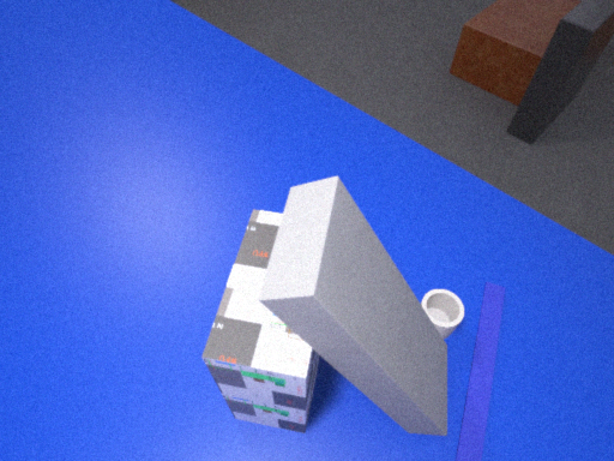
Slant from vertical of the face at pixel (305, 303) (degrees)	0
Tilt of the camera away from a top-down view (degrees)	36
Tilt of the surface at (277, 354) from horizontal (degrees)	0
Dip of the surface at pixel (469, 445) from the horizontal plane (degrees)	0
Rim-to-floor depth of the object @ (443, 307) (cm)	3.3
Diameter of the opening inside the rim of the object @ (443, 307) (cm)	3.3
